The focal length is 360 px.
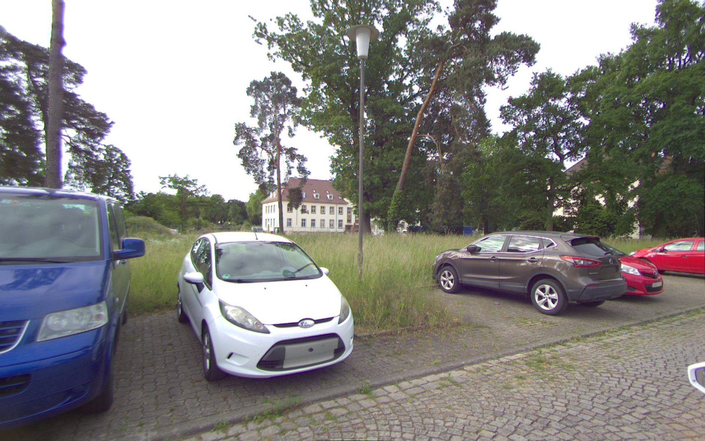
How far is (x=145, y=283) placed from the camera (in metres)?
7.09

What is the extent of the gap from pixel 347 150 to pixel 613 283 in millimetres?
28824

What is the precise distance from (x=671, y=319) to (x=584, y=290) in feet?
5.97

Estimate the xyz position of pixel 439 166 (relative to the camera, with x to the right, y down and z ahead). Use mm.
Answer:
(7011, -4492, 29972)

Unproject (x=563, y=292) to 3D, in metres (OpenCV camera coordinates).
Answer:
(3.96, 1.27, 6.87)

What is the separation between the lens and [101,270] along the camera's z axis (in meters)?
3.15

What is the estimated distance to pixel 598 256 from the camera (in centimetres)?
696

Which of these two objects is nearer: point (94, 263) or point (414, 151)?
point (94, 263)

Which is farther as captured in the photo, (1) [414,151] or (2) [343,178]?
(1) [414,151]

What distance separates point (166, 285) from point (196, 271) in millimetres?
3460

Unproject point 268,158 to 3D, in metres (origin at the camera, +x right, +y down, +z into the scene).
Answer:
(-11.75, -8.43, 49.30)

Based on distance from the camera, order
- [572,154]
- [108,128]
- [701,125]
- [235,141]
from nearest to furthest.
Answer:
1. [701,125]
2. [108,128]
3. [572,154]
4. [235,141]

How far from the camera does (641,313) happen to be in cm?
702

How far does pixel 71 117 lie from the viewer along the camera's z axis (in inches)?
1542

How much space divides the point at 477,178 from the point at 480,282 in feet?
179

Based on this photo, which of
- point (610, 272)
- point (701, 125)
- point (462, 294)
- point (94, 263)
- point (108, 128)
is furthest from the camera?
point (108, 128)

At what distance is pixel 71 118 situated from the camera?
39369mm

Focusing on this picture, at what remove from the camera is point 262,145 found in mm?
49426

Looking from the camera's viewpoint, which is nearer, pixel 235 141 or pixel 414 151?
pixel 414 151

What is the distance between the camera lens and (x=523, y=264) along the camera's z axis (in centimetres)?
744

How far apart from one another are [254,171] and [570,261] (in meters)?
45.5

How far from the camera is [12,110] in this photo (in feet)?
111

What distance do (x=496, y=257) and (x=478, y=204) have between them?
54.6m
